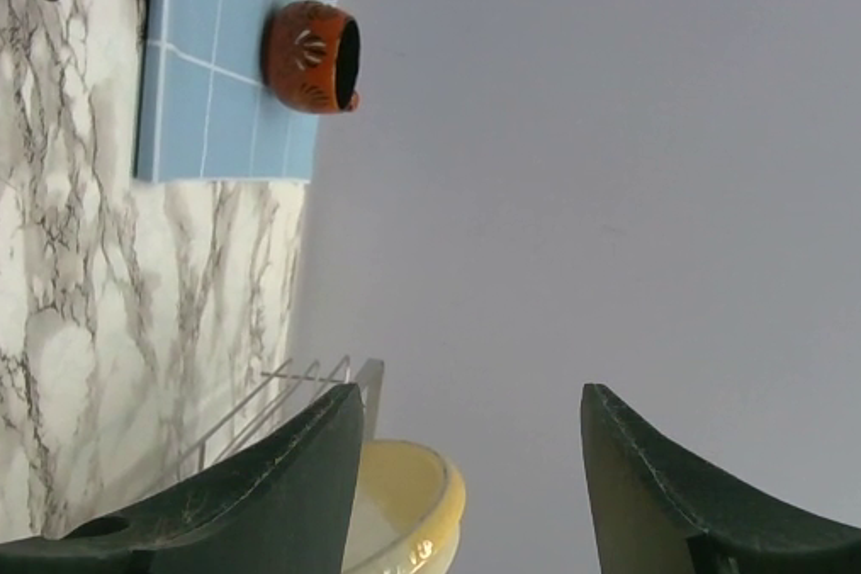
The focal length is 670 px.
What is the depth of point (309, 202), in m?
0.69
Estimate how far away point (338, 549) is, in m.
0.12
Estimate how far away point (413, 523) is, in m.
0.36
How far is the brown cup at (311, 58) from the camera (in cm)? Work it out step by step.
True span ≈ 8.0 cm
Endpoints: (311, 0), (311, 112)
Apparent span = 112 - 0 = 112 px
Depth = focal length * true span / apparent span = 670 * 8.0 / 112 = 47.9 cm
